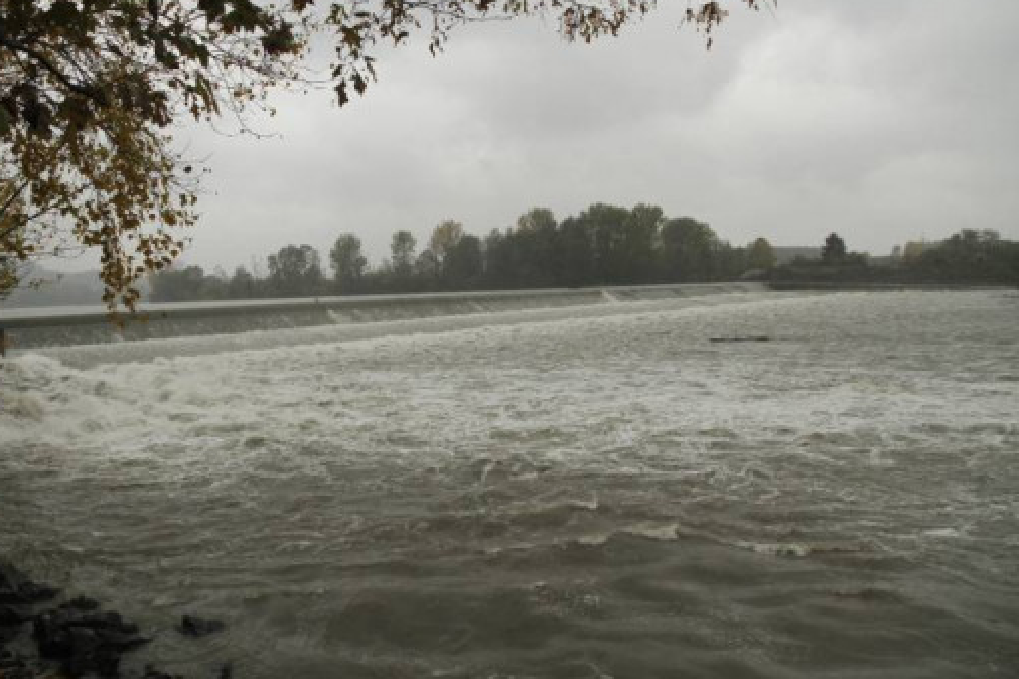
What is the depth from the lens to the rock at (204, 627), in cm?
628.9
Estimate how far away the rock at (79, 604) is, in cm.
664.3
